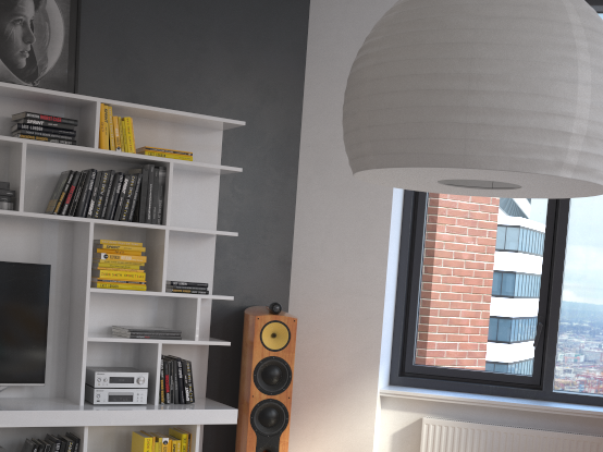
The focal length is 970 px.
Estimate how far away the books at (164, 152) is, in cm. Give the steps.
Endpoints: (135, 149), (192, 156)
Actual size ~ 30.8 cm
Apparent size = sqrt((192 - 135)**2 + (156 - 149)**2) = 57 px
Depth = focal length * actual size / apparent size = 970 * 30.8 / 57 = 524.1 cm
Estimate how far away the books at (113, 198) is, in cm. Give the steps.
Endpoints: (116, 172), (108, 219)
Actual size ~ 24.6 cm
Apparent size = sqrt((116 - 108)**2 + (219 - 172)**2) = 48 px
Depth = focal length * actual size / apparent size = 970 * 24.6 / 48 = 497.1 cm
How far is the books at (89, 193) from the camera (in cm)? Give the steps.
Endpoints: (94, 169), (84, 217)
Actual size ~ 25.1 cm
Apparent size = sqrt((94 - 84)**2 + (217 - 169)**2) = 49 px
Depth = focal length * actual size / apparent size = 970 * 25.1 / 49 = 496.9 cm
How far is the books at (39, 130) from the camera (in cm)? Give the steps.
Endpoints: (13, 125), (76, 134)
Actual size ~ 32.2 cm
Apparent size = sqrt((76 - 13)**2 + (134 - 125)**2) = 64 px
Depth = focal length * actual size / apparent size = 970 * 32.2 / 64 = 488.0 cm
